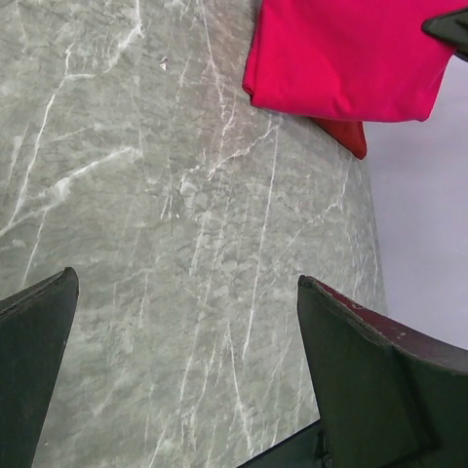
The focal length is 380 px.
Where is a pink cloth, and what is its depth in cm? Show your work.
Pixel: (330, 58)
Edge pixels: (248, 60), (448, 60)
Size in the image = 448 - 248 = 200 px
True size: about 25.3 cm
Depth = focal length * true size / size in the image = 380 * 25.3 / 200 = 48.1 cm
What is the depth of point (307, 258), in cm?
56.2
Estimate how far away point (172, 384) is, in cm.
34.2
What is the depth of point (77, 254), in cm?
29.3
